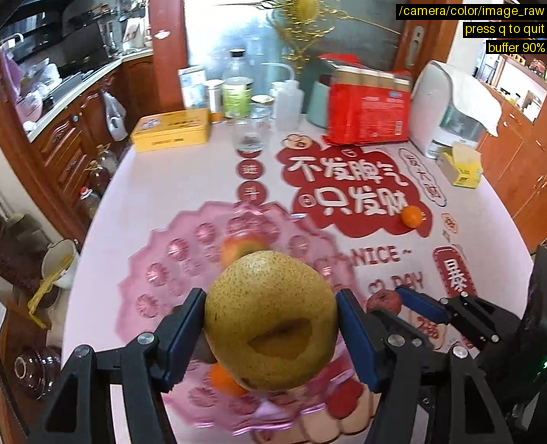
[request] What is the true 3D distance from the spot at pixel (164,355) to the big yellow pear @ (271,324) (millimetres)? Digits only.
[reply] 44
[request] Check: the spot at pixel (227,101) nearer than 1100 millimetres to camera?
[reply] yes
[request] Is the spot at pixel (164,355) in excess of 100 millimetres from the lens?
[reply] no
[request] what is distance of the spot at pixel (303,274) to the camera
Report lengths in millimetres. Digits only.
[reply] 102
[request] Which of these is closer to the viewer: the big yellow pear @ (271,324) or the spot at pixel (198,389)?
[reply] big yellow pear @ (271,324)
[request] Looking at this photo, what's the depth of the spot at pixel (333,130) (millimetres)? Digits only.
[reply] 514
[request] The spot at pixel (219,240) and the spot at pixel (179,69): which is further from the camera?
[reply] spot at pixel (179,69)
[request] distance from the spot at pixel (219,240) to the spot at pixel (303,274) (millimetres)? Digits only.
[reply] 227
